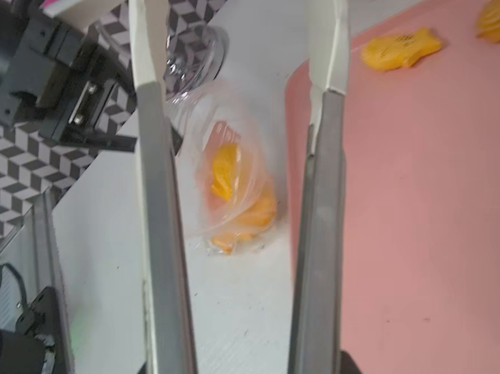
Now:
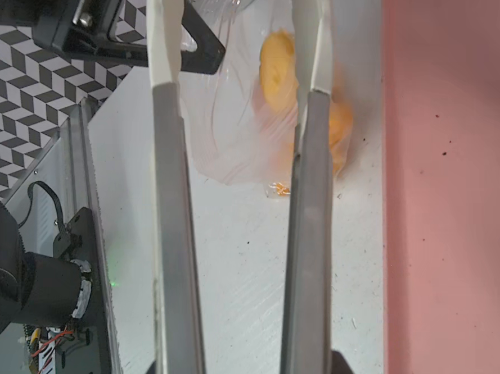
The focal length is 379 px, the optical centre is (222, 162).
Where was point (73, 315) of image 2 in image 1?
out of view
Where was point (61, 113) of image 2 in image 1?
[26, 202]
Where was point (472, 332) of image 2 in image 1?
[352, 334]
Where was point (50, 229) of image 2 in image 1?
[13, 312]
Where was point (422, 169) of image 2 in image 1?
hidden
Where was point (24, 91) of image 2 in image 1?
out of view
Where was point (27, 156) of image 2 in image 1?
out of view
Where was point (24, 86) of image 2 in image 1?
out of view
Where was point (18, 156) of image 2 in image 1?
out of view
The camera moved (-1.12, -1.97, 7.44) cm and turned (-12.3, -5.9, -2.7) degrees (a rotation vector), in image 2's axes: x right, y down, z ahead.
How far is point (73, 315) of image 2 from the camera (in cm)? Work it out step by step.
Same point in image 1: out of view, so can't triangulate
Estimated depth ≈ 36.0 cm
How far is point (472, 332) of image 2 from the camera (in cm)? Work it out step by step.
Same point in image 1: (352, 334)
Lens distortion: small, but non-square pixels can throw off triangulation
Estimated depth ≈ 17.7 cm
